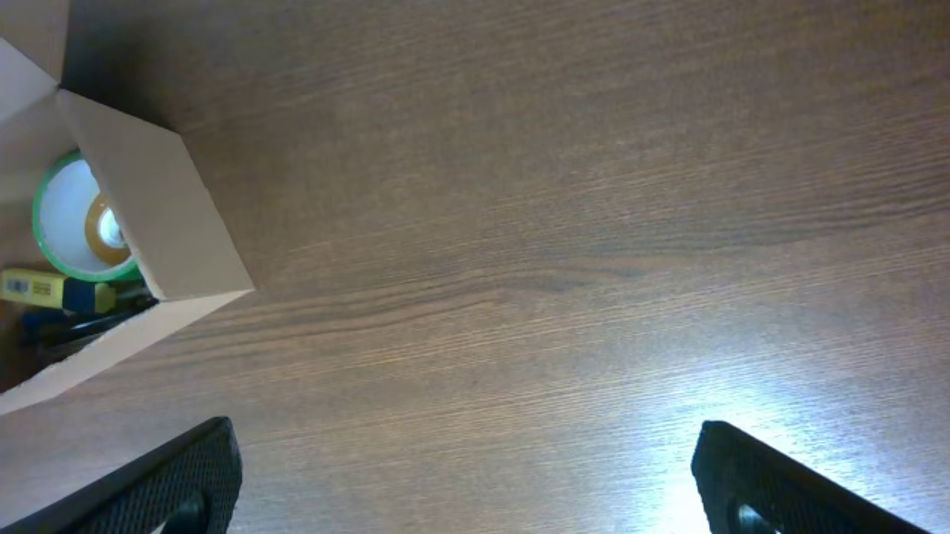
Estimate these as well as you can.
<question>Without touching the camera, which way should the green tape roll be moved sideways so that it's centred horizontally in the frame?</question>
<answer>Right.</answer>
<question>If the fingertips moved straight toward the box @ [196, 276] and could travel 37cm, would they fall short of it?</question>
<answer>Nope.</answer>
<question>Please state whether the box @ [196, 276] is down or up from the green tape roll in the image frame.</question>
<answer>Down.</answer>
